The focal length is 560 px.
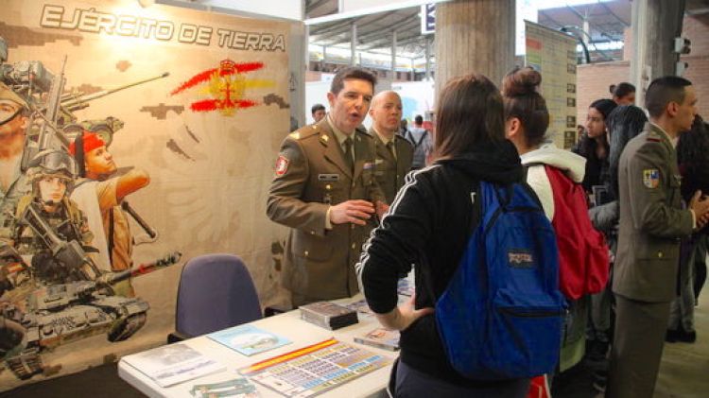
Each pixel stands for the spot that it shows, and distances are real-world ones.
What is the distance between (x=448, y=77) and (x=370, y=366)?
93.3 inches

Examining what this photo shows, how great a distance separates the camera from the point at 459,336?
1.21 meters

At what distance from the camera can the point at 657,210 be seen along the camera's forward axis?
2316 millimetres

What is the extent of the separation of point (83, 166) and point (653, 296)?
2.87 metres

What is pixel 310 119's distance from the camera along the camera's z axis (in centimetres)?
997

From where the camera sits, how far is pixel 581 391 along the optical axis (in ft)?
10.7

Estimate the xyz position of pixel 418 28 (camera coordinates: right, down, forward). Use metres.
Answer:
(2.09, -5.56, 18.47)

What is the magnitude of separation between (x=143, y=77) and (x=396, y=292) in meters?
2.50

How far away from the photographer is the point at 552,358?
1.27m

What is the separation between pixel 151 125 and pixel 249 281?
1.29 m

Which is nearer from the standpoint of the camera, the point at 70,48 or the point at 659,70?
the point at 70,48

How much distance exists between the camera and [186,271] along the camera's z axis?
240cm

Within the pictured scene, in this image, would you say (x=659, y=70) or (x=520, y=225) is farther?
(x=659, y=70)

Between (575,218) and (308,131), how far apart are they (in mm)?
1140

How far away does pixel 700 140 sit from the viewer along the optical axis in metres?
3.27

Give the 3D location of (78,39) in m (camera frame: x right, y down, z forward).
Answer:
(-1.43, -0.83, 2.94)

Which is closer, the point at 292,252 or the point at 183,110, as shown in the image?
the point at 292,252

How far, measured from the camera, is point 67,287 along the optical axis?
3.01m

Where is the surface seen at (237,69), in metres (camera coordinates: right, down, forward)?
(-0.76, -0.84, 3.67)

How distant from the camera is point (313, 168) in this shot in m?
2.40

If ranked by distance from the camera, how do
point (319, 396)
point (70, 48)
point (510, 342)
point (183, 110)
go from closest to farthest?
point (510, 342)
point (319, 396)
point (70, 48)
point (183, 110)

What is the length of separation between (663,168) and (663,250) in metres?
0.36

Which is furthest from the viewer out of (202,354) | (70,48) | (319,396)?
(70,48)
